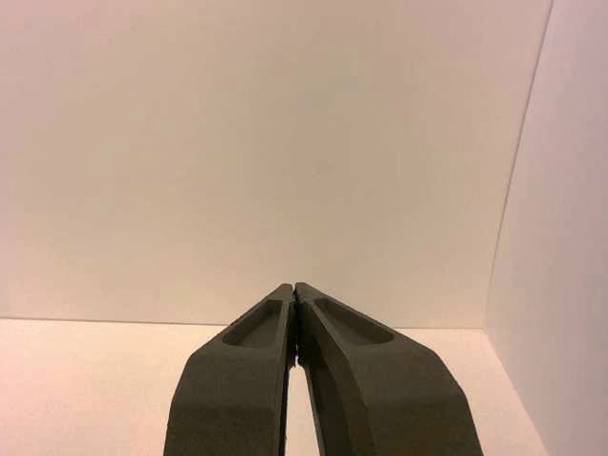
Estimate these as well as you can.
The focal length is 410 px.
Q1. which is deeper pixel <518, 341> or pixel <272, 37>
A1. Pixel <518, 341>

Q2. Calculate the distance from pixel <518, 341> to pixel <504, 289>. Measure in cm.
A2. 7.6 cm

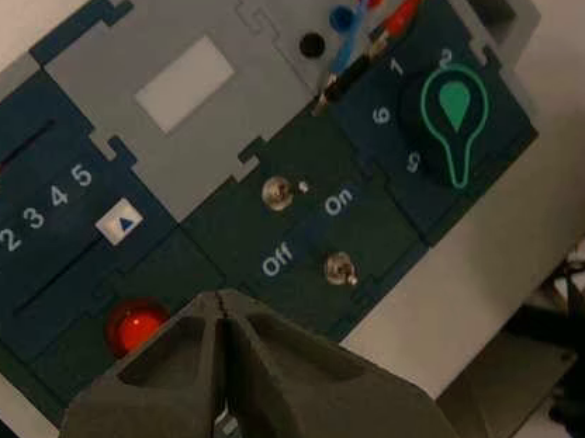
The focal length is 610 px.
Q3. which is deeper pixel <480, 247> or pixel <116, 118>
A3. Pixel <480, 247>

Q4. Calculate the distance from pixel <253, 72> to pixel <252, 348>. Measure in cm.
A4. 23.3 cm

